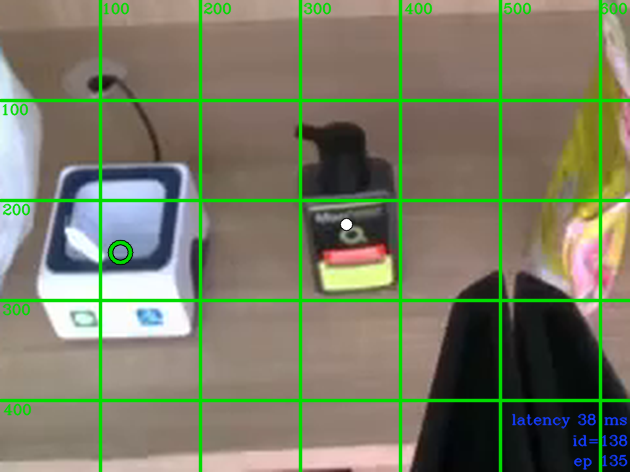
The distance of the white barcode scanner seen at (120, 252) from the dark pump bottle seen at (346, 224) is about 15.7 centimetres.
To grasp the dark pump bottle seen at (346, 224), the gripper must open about 6.1 centimetres.
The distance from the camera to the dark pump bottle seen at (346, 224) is 57.0 centimetres.
